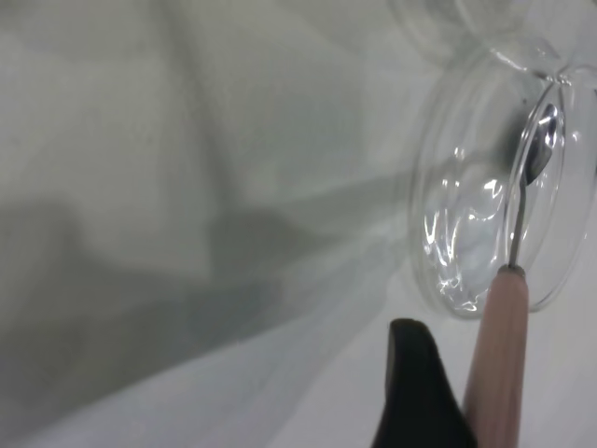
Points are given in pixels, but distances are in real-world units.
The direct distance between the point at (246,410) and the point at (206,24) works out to 8.5 cm.
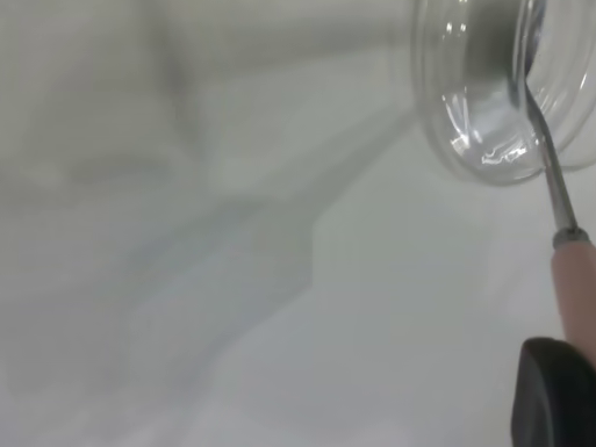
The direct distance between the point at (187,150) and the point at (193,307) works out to 3.6 cm.
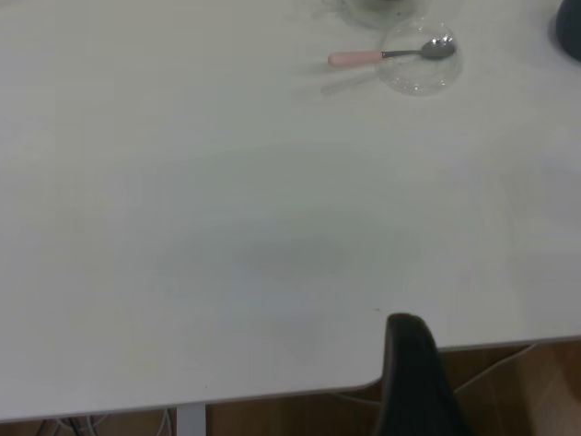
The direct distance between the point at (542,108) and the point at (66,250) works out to 46.4 cm.
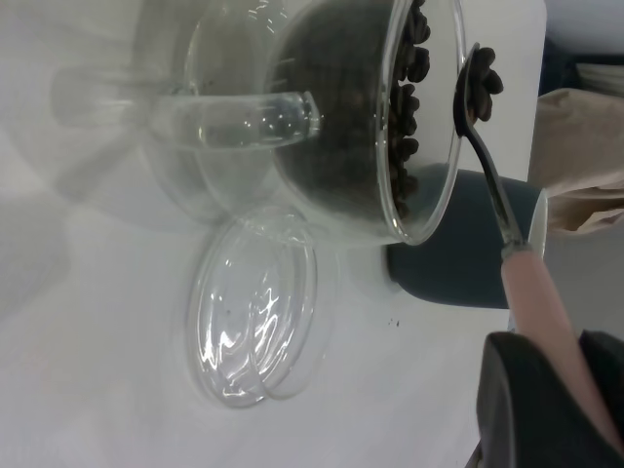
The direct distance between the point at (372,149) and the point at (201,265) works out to 9.6 cm.
